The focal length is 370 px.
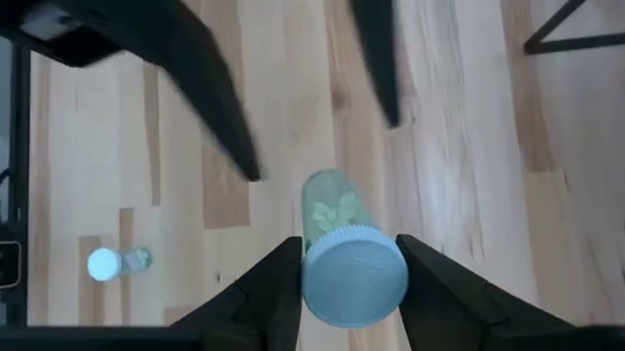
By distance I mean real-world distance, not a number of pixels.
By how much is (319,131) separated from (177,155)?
0.145 metres

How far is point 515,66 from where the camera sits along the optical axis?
36.7 cm

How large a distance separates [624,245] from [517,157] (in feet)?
0.407

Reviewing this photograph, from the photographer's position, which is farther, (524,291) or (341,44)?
(341,44)

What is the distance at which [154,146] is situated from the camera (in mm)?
382

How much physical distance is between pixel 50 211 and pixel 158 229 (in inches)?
4.64

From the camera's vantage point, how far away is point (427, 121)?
14.40 inches

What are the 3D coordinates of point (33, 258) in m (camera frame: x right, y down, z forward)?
(-0.284, 0.084, 0.374)

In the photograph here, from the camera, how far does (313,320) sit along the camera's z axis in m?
0.348

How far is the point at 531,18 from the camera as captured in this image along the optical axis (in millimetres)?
372

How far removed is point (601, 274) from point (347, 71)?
0.998 ft

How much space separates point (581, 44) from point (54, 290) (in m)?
0.576

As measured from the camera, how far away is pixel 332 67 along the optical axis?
380mm

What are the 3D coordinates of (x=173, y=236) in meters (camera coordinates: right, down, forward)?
(-0.138, 0.061, 0.368)

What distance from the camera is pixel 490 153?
0.357m

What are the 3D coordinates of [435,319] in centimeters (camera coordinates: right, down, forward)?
(2.5, 2.9, 7.5)

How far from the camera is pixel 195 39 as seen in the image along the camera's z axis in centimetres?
11.7

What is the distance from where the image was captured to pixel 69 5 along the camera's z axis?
0.112 m

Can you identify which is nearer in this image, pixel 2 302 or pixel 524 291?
pixel 524 291

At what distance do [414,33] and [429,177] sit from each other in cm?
14.6

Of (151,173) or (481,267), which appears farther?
(151,173)
